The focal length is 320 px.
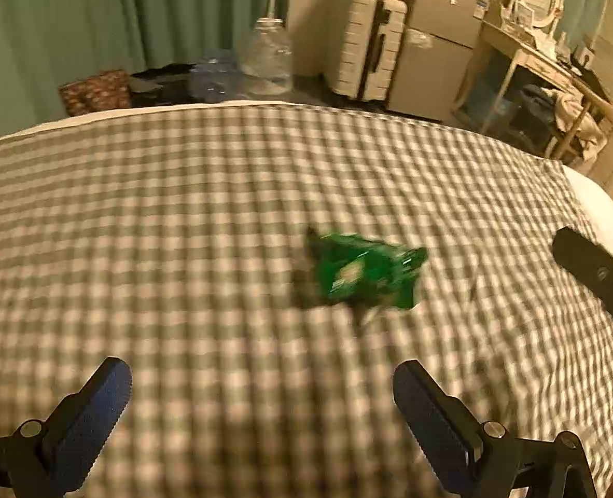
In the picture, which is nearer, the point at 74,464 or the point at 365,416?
the point at 74,464

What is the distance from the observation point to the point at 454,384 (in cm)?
18.9

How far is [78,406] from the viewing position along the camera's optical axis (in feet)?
0.200

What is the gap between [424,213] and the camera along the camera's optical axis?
0.270m

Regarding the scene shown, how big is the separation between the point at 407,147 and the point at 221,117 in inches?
7.56

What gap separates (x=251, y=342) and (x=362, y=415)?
3.21 inches

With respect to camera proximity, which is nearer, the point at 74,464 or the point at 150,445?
the point at 74,464

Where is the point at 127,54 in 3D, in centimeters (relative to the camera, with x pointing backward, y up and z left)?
(-132.9, 111.8, 93.7)

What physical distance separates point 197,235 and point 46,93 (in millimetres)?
1134

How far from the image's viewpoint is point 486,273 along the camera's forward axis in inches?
9.69

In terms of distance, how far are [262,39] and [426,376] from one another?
1.340 m

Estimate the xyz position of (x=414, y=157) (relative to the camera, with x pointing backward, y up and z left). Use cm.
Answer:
(-31.1, 9.5, -11.4)

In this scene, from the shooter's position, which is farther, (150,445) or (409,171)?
(409,171)

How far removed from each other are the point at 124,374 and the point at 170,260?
0.422ft

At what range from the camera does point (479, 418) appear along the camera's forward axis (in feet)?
0.572

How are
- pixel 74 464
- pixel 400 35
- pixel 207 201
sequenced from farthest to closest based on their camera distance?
pixel 400 35 → pixel 207 201 → pixel 74 464

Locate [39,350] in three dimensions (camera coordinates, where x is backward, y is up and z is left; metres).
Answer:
(-0.149, -0.067, 0.176)

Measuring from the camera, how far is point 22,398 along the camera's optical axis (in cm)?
12.9

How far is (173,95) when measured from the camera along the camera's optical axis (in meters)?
1.259

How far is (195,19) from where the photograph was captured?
1331 millimetres

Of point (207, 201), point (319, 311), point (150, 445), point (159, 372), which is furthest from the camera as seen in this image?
point (207, 201)

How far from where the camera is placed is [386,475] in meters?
0.150

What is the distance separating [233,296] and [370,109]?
60.45 inches
